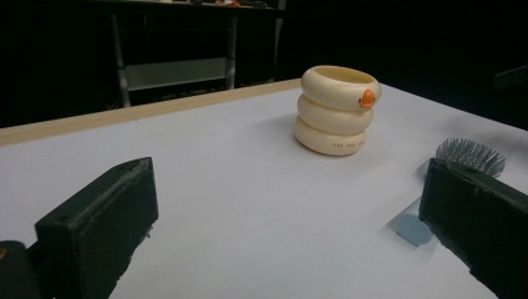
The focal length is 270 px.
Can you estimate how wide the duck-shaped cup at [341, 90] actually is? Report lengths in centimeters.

9.2

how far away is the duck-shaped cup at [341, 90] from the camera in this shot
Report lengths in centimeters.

31.3

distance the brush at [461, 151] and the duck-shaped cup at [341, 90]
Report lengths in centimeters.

17.8

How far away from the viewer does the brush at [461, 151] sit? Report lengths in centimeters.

34.0

